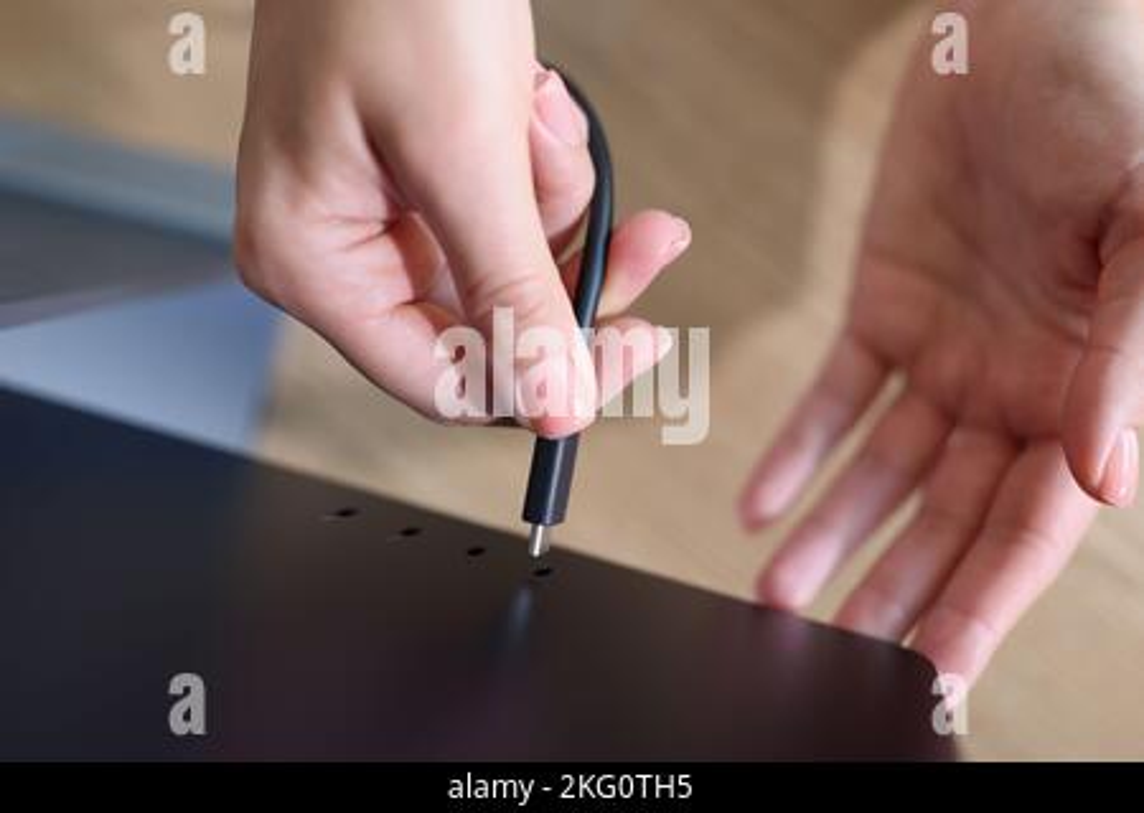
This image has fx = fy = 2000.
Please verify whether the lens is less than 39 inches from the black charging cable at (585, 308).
yes
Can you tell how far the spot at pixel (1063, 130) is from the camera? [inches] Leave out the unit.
19.9
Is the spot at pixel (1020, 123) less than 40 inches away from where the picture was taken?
yes
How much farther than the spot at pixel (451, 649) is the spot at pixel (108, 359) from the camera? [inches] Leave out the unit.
5.5
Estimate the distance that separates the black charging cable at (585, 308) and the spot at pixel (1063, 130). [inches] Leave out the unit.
5.5
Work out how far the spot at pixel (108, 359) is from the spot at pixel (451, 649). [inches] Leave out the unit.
7.3
